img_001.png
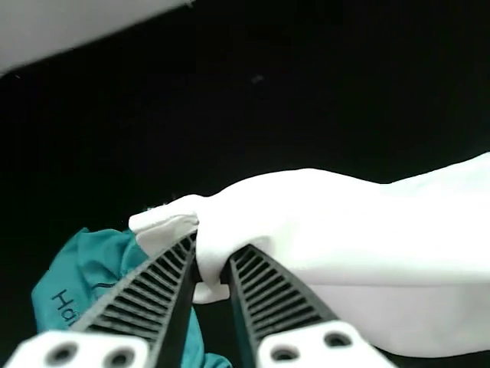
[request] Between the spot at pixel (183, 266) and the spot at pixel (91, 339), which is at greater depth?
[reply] the spot at pixel (183, 266)
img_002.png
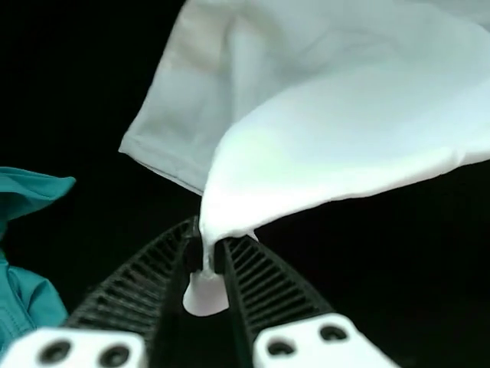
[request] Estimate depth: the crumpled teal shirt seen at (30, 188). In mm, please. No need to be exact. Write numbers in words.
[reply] two hundred sixty-eight millimetres
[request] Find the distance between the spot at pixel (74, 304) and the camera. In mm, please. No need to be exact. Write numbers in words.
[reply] two hundred ninety-four millimetres
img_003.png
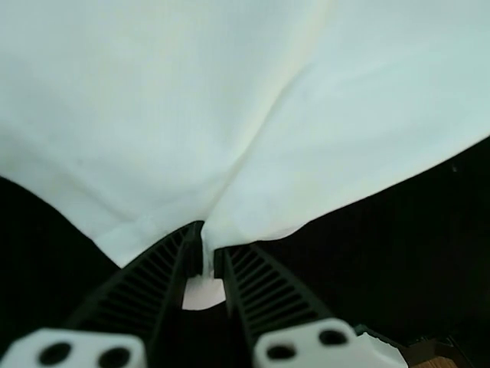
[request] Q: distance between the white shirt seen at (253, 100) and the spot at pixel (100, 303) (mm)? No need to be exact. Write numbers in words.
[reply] ninety-five millimetres
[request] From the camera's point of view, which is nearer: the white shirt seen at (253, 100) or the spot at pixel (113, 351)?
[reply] the spot at pixel (113, 351)
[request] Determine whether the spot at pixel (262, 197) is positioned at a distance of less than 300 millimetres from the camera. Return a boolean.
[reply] true
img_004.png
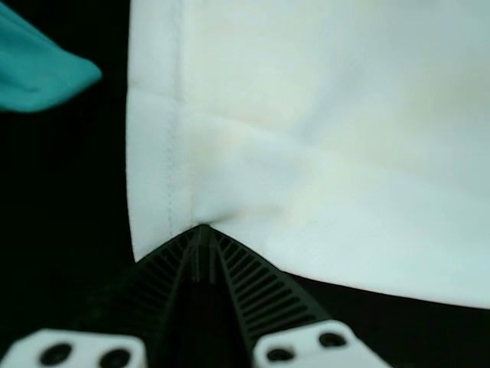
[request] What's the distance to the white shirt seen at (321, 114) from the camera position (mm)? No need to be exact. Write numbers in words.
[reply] one hundred forty millimetres
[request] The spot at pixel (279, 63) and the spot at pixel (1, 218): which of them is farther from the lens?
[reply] the spot at pixel (279, 63)
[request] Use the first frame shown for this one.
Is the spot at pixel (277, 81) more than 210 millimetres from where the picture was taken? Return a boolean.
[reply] true
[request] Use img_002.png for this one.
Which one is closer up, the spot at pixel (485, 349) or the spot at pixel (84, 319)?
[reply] the spot at pixel (84, 319)
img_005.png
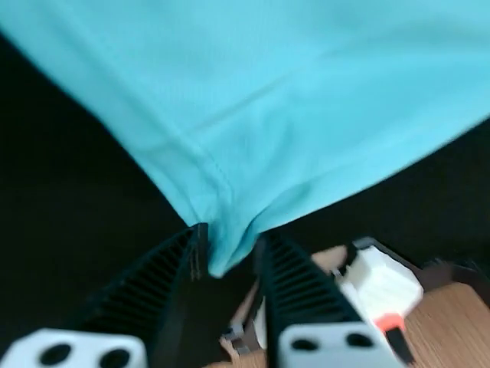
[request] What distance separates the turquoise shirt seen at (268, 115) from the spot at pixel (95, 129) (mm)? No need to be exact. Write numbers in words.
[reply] seventy-one millimetres
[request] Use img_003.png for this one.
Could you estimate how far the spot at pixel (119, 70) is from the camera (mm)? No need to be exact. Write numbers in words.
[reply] one hundred thirty-eight millimetres
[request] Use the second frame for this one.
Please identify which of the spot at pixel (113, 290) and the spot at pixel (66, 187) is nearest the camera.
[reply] the spot at pixel (113, 290)
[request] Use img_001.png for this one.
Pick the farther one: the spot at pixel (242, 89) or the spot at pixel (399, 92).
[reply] the spot at pixel (242, 89)
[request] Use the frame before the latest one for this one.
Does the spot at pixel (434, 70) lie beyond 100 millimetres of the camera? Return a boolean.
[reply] true
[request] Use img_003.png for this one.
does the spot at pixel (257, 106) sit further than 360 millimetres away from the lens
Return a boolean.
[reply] false
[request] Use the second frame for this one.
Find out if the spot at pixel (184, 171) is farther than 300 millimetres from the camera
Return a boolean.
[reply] false
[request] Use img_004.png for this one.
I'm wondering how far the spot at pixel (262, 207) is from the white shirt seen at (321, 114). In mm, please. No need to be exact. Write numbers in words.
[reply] forty-five millimetres
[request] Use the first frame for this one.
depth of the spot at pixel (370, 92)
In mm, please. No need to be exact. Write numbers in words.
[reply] three hundred fifty-three millimetres
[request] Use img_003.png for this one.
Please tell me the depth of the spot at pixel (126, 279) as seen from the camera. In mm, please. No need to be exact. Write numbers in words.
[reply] one hundred ten millimetres
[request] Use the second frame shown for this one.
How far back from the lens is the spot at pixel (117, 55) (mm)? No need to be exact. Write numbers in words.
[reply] two hundred eighty-seven millimetres
